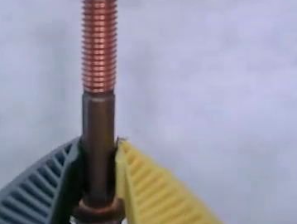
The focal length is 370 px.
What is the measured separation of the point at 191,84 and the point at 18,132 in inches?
3.46

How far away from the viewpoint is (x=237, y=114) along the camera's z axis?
0.562ft

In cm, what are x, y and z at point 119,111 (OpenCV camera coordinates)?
(-1.3, 0.0, 17.3)

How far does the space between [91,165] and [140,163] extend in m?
0.017

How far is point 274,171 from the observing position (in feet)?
0.608

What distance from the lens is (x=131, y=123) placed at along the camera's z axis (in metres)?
0.176

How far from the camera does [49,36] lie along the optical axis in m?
0.159

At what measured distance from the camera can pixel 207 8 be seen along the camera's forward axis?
0.493ft

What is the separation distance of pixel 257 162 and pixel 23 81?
0.116 m

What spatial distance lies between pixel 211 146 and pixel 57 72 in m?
0.079

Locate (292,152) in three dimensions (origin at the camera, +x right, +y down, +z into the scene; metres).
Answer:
(0.066, 0.019, 0.180)

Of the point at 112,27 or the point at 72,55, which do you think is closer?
the point at 112,27

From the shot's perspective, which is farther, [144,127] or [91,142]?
[144,127]

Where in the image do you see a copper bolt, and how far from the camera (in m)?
(99, 80), 0.115 m

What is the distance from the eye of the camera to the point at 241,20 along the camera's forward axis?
6.00 inches

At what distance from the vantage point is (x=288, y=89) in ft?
0.543

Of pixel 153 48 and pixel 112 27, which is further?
pixel 153 48

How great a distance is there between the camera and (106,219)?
0.128 meters
